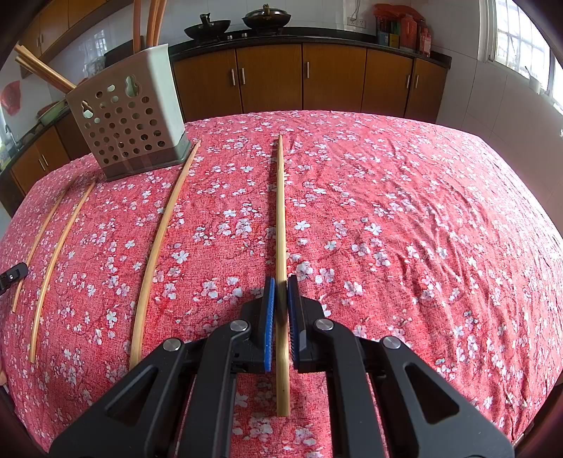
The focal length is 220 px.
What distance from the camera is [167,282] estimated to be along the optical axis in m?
0.134

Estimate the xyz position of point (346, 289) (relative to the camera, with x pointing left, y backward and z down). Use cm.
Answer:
(-4.1, -12.8, 3.8)

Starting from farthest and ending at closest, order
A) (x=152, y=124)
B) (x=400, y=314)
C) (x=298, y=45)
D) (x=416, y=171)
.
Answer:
(x=298, y=45) > (x=416, y=171) > (x=152, y=124) > (x=400, y=314)

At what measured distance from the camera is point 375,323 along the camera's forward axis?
0.368ft

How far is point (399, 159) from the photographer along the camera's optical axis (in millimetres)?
231

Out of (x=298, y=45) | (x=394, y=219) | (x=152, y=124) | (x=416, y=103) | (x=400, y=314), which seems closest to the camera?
(x=400, y=314)

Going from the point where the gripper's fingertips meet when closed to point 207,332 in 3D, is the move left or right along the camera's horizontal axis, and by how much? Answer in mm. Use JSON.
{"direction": "left", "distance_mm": 45}

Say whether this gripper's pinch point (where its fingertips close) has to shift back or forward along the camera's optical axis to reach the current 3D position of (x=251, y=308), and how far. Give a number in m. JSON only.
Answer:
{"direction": "back", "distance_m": 0.037}

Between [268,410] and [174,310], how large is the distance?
3.29 inches

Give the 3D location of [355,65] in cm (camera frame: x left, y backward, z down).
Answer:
(-46.9, -102.4, -103.2)

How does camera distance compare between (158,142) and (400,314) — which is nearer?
(400,314)

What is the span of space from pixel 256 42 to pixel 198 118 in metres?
0.608

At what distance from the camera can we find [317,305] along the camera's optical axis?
9.2cm

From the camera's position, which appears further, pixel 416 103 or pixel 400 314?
pixel 416 103

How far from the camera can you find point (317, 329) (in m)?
0.071

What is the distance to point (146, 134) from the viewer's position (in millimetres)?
195

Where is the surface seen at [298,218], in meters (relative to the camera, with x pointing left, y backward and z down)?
(-0.014, -0.168, -0.008)

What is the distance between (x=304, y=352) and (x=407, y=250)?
0.397 feet

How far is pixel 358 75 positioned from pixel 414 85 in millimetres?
471

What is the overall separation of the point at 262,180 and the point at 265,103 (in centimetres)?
124.8

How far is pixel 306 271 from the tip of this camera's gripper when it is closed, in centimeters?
2.0

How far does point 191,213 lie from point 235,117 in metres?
0.217

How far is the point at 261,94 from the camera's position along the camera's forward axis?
1.151m

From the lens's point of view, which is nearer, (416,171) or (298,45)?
(416,171)

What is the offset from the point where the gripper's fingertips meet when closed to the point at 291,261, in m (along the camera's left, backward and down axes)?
(-0.006, -0.015, -0.015)

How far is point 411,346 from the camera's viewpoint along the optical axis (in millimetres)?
99

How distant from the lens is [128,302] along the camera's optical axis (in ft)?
0.402
